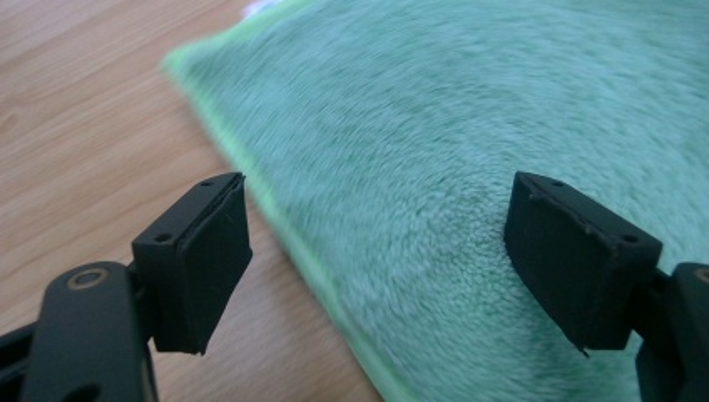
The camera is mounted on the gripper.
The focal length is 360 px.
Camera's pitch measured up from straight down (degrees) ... 23
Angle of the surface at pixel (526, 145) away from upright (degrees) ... 84
